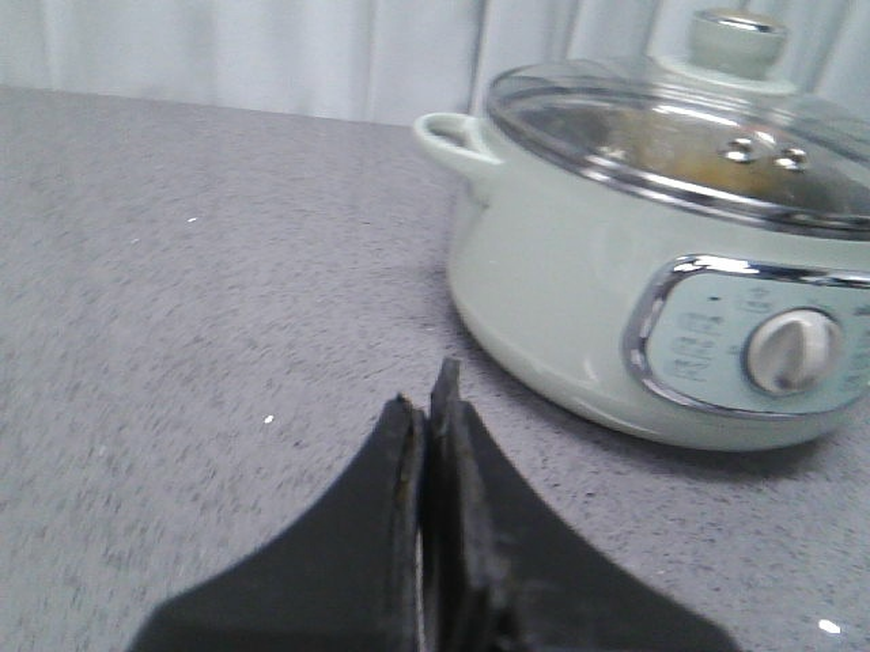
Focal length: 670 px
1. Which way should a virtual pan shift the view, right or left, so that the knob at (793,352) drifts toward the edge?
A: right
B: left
B
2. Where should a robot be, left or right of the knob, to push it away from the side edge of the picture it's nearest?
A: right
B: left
A
